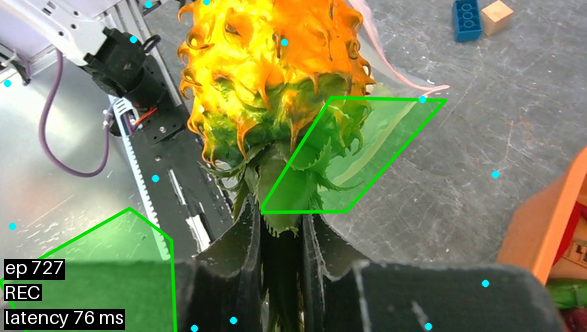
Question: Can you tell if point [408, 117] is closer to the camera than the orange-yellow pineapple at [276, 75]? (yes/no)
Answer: no

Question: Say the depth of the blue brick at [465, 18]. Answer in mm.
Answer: Along the camera's viewing axis, the blue brick at [465, 18] is 467 mm out.

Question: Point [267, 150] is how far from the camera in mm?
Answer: The range from the camera to point [267, 150] is 130 mm.

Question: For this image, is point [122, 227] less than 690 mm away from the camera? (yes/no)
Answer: yes

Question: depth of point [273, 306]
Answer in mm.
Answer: Judging by eye, point [273, 306] is 109 mm from the camera.

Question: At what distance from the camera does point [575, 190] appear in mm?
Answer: Relative to the camera, point [575, 190] sits at a depth of 229 mm.

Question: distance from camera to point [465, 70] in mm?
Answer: Point [465, 70] has a depth from the camera of 461 mm.

